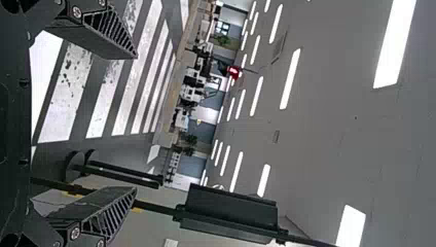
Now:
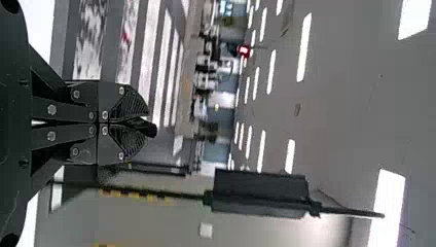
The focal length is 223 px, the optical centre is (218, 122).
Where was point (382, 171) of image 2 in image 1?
[347, 206]
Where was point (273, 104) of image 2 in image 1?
[253, 127]
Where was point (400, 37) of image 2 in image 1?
[375, 86]
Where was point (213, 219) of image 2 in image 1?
[179, 235]
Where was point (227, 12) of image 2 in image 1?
[223, 32]
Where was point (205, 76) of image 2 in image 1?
[192, 89]
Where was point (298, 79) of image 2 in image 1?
[281, 107]
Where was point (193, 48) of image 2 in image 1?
[185, 61]
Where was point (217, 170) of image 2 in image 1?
[191, 185]
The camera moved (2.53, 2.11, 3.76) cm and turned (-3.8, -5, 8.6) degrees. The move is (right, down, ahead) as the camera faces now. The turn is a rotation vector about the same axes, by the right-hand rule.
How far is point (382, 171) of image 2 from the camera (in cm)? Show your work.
Same point in image 1: (347, 206)
Lens distortion: small
Without the rotation = (347, 206) rotated by (3.8, 5, -8.6) degrees = (382, 172)
Shift in y = 172 - 171 = 1 px, too small to triangulate
Depth by eye ≈ 200.8 cm
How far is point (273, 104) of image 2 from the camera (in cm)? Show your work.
Same point in image 1: (253, 127)
Lens distortion: small
Without the rotation = (253, 127) rotated by (3.8, 5, -8.6) degrees = (273, 105)
Shift in y = 105 - 104 = 1 px, too small to triangulate
Depth by eye ≈ 601.4 cm
